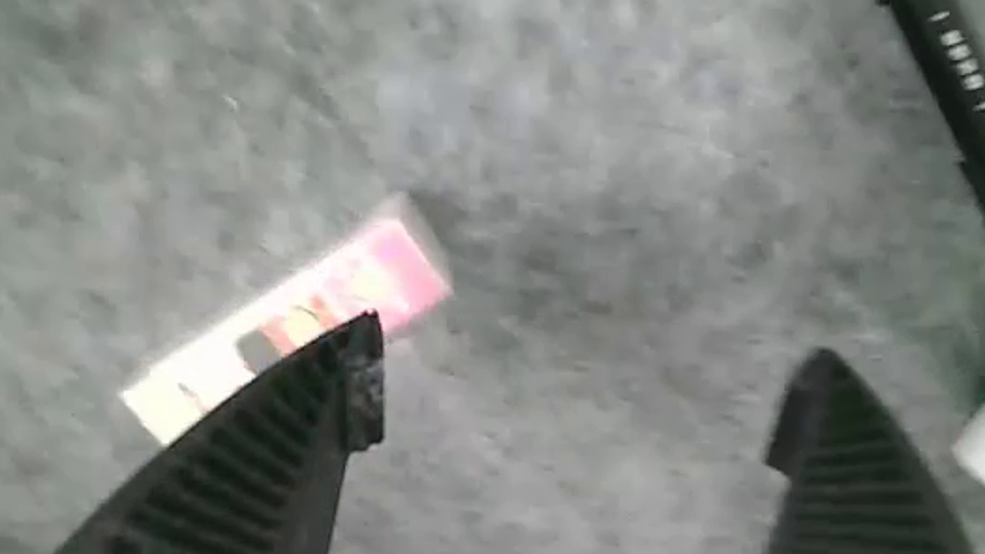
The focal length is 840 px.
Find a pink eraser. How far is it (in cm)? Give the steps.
Position in the image: (299, 320)
Opposite edges: (151, 435), (432, 237)
Size in pixels = sqrt((432 - 151)**2 + (435 - 237)**2) = 344 px
Physical size ~ 6.5 cm
Distance = focal length * physical size / size in pixels = 840 * 6.5 / 344 = 15.9 cm
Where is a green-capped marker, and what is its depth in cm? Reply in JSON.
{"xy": [925, 6], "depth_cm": 13.0}
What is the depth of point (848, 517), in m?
0.09
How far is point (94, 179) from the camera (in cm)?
14.8
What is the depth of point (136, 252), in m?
0.15
